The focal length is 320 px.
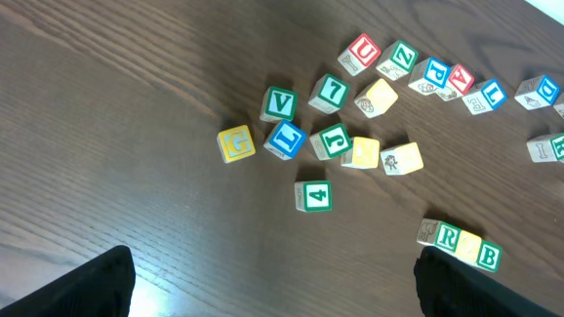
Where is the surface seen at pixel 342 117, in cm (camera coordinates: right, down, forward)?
(7.1, -4.8, 37.4)

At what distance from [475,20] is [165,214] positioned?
1.541 ft

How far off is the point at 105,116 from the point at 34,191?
9.5 cm

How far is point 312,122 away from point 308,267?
16.2 cm

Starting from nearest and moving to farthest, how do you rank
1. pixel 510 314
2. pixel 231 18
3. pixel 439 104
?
1. pixel 510 314
2. pixel 231 18
3. pixel 439 104

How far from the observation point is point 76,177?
299mm

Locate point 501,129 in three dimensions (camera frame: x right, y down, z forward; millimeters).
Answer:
(294, -40, 431)

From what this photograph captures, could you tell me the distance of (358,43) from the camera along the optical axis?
35.2 cm

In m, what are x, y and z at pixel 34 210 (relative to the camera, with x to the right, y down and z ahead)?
(-0.232, 0.048, 0.288)

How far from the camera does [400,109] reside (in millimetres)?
394

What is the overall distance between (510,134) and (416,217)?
0.613 ft

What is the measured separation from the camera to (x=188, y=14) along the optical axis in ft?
1.107

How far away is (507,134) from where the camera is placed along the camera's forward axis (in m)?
0.433

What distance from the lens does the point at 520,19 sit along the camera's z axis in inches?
17.93

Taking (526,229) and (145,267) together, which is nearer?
(145,267)

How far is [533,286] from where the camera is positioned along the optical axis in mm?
425

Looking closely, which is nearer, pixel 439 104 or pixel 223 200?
pixel 223 200

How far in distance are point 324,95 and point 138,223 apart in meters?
0.231

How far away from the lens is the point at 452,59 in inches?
16.54

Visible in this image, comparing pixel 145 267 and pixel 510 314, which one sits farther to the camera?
pixel 145 267

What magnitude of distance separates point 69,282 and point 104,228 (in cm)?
26.6

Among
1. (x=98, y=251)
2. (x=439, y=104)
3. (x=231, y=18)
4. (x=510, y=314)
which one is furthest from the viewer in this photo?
(x=439, y=104)

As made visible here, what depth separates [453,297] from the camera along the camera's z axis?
7.6cm
